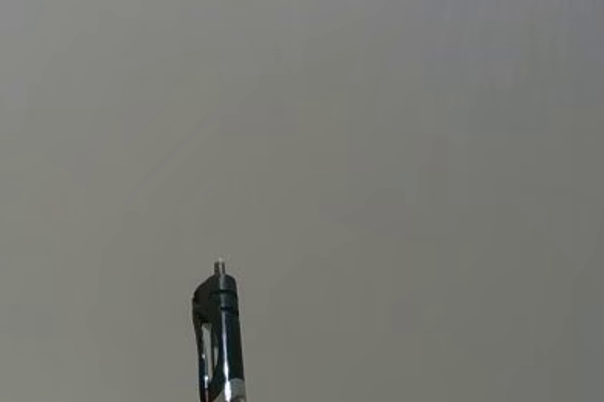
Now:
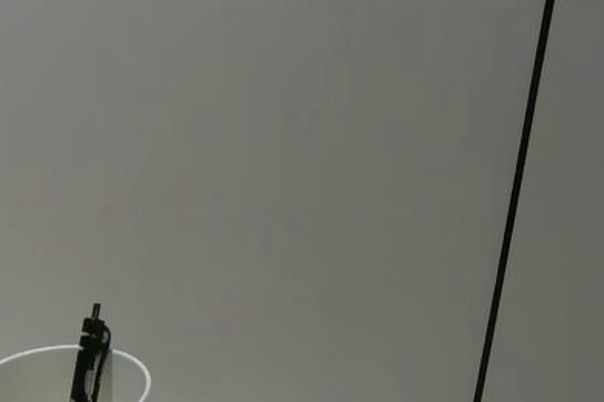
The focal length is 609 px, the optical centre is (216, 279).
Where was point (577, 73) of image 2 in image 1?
out of view
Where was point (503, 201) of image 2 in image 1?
out of view
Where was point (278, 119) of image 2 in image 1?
[561, 330]
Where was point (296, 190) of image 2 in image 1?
out of view
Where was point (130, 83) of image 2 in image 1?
[333, 241]
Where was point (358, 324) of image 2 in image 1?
out of view
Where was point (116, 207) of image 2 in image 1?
out of view
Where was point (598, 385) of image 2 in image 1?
out of view
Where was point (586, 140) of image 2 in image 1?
out of view
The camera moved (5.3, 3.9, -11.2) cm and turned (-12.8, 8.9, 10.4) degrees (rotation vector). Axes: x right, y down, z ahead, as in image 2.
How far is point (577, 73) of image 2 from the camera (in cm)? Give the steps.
In image 1: out of view, so can't triangulate
Depth by eye ~ 29.9 cm
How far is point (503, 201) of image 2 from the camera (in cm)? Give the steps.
In image 1: out of view, so can't triangulate
Depth by eye ~ 33.0 cm
